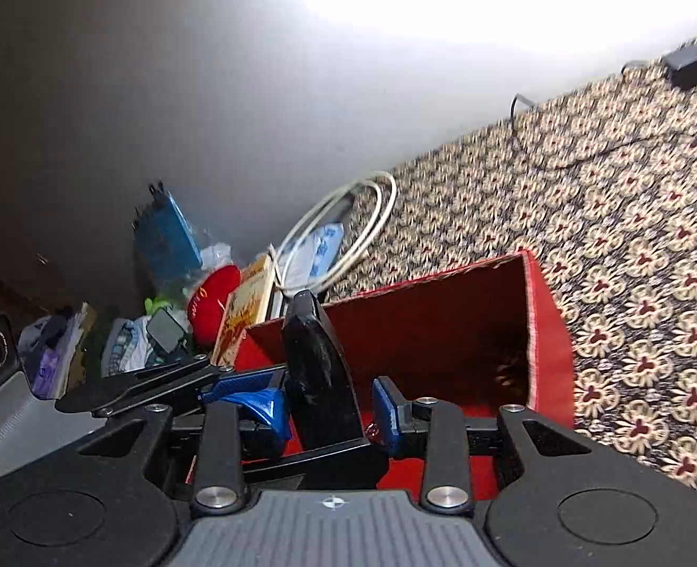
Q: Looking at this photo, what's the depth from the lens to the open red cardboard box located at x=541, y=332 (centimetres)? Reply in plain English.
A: The z-distance from the camera to the open red cardboard box located at x=541, y=332 is 18.8 cm.
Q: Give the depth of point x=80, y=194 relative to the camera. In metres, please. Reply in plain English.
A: Seen from the camera, point x=80, y=194 lies at a depth of 0.876 m.
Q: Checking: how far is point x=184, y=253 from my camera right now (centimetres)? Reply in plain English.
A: Looking through the camera, point x=184, y=253 is about 81.2 cm away.
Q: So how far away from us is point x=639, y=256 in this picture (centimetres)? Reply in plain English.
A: The depth of point x=639, y=256 is 26.8 cm.
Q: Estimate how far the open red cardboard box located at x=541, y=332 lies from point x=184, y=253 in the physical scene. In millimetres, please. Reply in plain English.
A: distance from point x=184, y=253 to the open red cardboard box located at x=541, y=332 is roughly 782 mm
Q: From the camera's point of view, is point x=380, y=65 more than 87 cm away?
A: no
